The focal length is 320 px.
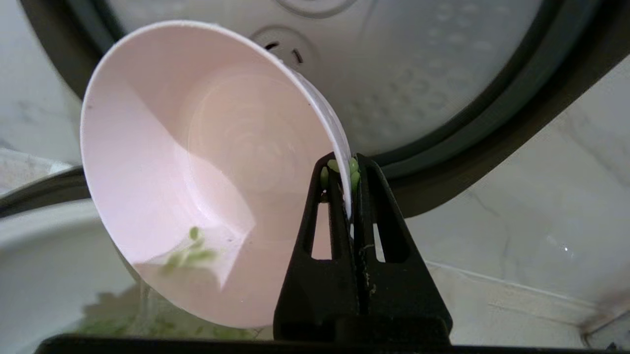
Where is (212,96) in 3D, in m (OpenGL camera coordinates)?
(-0.054, 0.042, -0.164)

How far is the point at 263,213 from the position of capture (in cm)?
18.5

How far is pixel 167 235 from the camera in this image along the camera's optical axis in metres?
0.175

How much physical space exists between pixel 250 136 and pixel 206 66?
41 mm

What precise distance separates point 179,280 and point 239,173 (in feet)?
0.214

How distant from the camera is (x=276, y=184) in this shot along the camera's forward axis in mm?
178

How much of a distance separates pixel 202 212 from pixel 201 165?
1.10 inches

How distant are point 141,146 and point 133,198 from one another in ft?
0.092

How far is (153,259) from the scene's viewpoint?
0.550ft

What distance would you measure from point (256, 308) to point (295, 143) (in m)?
0.086

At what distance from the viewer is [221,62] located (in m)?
0.147

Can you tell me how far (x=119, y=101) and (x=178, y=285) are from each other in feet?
0.319

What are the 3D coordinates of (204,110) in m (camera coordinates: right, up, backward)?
(-0.060, 0.036, -0.169)

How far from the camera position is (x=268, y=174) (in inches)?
6.96

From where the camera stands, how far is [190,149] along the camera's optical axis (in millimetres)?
182

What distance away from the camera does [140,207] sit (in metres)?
0.169

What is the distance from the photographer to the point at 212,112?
16.8 cm

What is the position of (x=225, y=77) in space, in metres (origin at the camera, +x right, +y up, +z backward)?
(-0.045, 0.049, -0.155)
